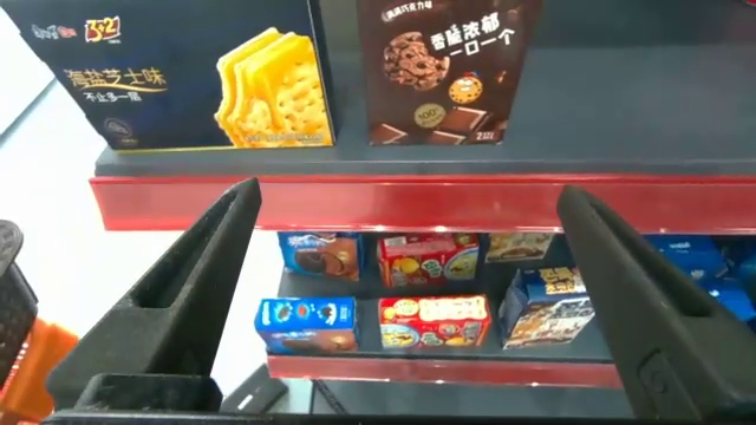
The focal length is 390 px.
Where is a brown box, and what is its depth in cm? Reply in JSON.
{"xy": [442, 45], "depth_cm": 19.9}
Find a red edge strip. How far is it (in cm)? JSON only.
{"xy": [489, 372], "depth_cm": 53.1}
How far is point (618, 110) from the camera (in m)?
0.267
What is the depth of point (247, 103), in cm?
23.0
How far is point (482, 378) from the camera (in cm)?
53.2
